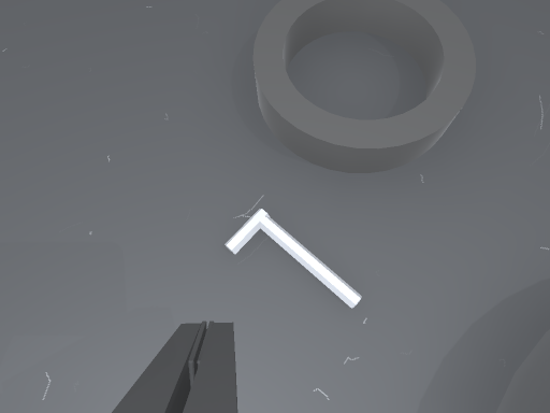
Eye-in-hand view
Prompt: Please report the distance between the lens and the hex key at <294, 252>. Answer in centimetres.
Response: 16.1 centimetres

Prompt: Please report the distance between the lens and the surface at <125, 131>. Answer in centimetres.
Response: 19.3 centimetres

Prompt: Please report the distance between the lens and the surface at <122, 50>. Answer in centimetres.
Response: 21.3 centimetres

